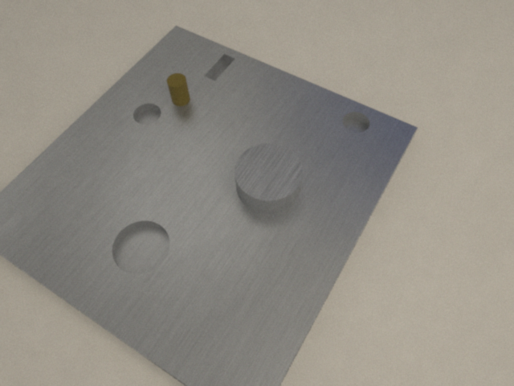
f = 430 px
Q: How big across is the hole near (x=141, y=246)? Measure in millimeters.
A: About 34 mm
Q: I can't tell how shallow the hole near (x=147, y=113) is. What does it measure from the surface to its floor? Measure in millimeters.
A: About 7 mm
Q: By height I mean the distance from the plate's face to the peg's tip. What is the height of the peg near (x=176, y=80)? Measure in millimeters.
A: About 19 mm
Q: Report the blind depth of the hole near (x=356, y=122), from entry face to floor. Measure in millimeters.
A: About 7 mm
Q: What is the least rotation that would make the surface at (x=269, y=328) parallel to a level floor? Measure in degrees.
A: About 0 deg
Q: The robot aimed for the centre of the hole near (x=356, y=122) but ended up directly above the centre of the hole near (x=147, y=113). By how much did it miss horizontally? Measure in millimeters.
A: About 146 mm
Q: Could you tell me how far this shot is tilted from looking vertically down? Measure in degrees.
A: About 30 deg
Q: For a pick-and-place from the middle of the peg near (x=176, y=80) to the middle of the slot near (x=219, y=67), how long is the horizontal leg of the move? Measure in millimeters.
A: About 42 mm
